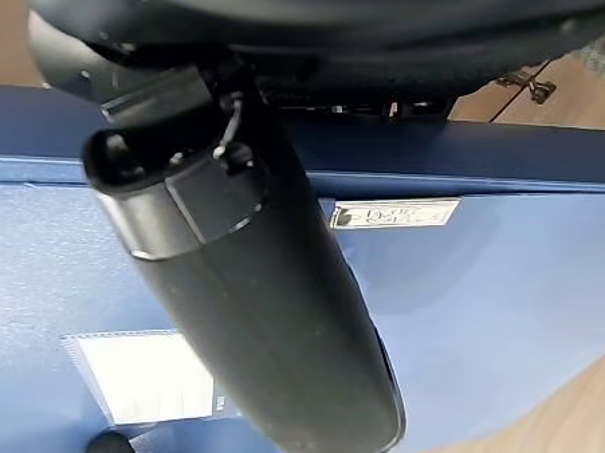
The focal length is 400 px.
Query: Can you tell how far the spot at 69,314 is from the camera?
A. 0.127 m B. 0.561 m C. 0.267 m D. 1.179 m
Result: A. 0.127 m
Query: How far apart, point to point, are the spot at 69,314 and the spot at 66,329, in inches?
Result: 0.3 in
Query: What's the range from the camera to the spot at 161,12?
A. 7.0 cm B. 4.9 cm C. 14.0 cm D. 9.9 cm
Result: B. 4.9 cm
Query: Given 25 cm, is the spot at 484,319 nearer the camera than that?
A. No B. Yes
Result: B. Yes
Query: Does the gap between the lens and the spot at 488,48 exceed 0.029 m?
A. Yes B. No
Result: A. Yes
